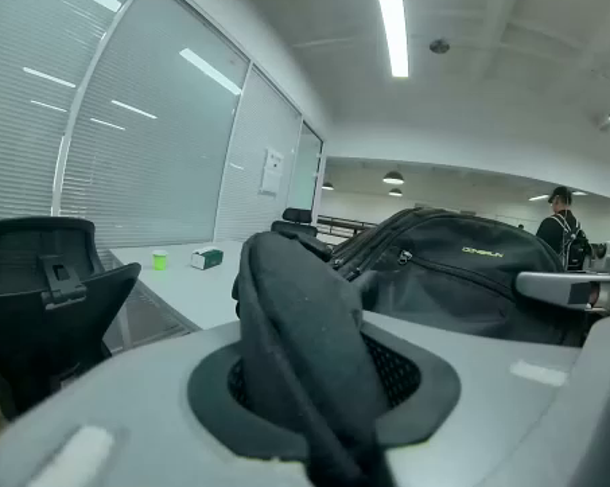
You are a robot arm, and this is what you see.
Of the two, point (152, 203) and point (404, 89), which one is farther back? Return JSON.
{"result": "point (404, 89)"}

Point (462, 198): more than 7.8m from the lens or not? Return JSON.
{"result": false}

Estimate how far point (462, 198) lies from point (177, 96) in the physical scene. I need it in meters. Return JSON.
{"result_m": 6.48}

For point (462, 187) and point (177, 96), whose distance to the camera is larger? Return JSON.
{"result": "point (462, 187)"}

Point (424, 66) is how far from the camera in meters? Return JSON.
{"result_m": 1.94}

Please report the distance between the lens and point (455, 168). I need it in meters. Return JSON.
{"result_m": 2.52}

